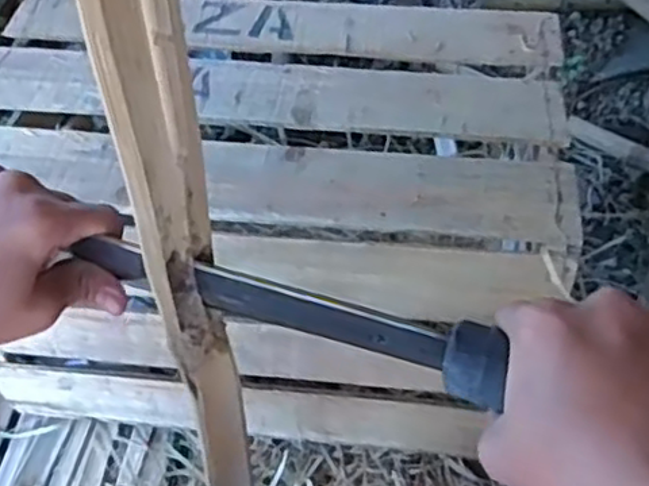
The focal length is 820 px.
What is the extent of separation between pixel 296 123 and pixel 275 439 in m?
0.383

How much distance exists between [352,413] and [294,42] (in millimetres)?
401

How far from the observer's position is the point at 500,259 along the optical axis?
0.668 metres

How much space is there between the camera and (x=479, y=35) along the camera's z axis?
0.848 metres

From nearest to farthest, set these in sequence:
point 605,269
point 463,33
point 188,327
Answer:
1. point 188,327
2. point 463,33
3. point 605,269

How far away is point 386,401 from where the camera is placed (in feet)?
2.860

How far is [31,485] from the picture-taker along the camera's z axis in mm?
923

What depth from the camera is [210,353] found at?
427mm

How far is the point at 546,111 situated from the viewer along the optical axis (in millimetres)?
760

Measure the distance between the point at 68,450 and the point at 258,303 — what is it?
0.665 metres

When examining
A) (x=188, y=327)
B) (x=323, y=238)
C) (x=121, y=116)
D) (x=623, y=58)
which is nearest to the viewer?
(x=121, y=116)

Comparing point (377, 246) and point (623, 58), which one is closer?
point (377, 246)

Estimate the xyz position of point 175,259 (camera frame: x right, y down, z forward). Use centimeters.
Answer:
(-6.8, 0.8, 36.9)

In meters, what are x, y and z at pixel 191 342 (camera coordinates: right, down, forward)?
(-0.068, 0.050, 0.414)

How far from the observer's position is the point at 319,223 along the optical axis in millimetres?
675

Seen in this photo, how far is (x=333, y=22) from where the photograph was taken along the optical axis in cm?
86.5

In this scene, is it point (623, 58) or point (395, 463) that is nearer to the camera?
point (395, 463)

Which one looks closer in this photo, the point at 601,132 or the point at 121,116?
the point at 121,116

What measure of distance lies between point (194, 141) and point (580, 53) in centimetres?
122.7

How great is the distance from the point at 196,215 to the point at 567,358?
0.170 metres

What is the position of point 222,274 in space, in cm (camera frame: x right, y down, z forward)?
(-4.8, 1.5, 38.1)

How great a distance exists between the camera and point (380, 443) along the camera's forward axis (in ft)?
2.929

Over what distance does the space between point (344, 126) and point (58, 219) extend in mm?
411
